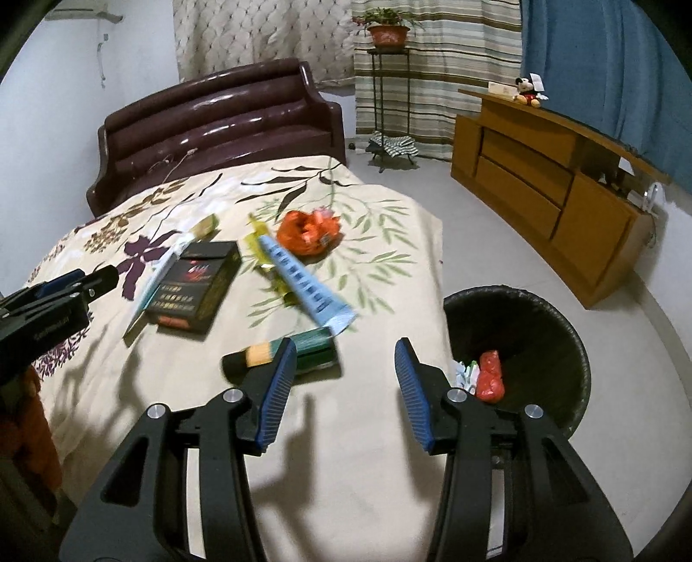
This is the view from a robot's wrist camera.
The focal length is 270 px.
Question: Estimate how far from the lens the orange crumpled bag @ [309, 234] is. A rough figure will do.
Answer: 9 in

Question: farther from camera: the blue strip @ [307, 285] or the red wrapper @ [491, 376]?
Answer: The red wrapper

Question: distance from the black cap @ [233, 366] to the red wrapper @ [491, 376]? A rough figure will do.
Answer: 14 in

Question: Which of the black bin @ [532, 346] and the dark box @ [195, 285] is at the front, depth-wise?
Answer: The dark box

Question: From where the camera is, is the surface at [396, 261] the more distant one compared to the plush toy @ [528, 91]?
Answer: Nope

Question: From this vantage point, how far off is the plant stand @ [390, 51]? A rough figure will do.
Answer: 53 in

